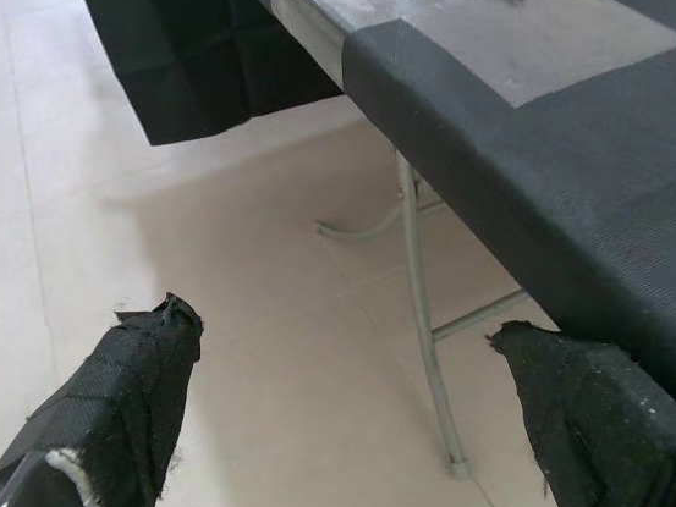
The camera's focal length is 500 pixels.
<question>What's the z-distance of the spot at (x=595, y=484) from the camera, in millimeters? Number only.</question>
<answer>69</answer>
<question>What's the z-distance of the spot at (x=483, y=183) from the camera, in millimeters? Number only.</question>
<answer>123</answer>
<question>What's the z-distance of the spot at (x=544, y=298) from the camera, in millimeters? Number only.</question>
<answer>109</answer>
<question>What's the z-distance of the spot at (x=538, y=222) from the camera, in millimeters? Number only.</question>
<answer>105</answer>
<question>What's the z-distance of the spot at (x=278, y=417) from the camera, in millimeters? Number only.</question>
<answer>796</answer>
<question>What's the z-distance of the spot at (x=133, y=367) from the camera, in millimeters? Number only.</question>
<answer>71</answer>
